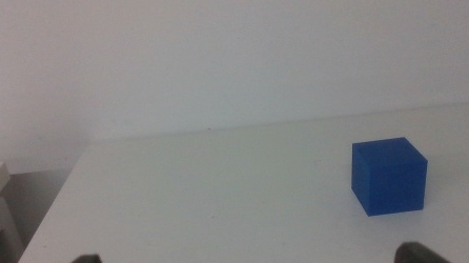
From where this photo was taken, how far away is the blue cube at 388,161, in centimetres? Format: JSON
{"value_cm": 42.3}
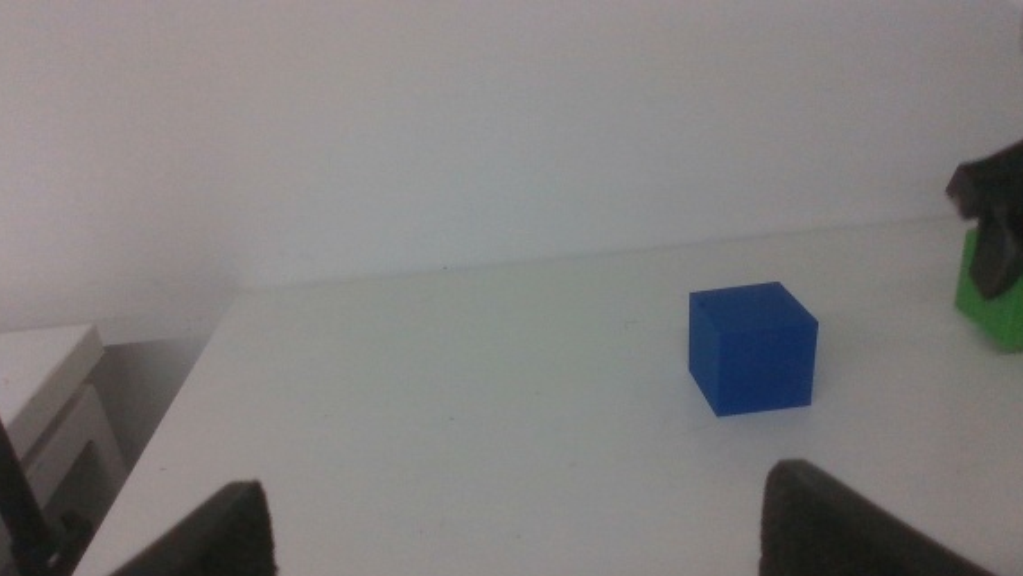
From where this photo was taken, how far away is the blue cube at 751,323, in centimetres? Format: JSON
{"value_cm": 42.1}
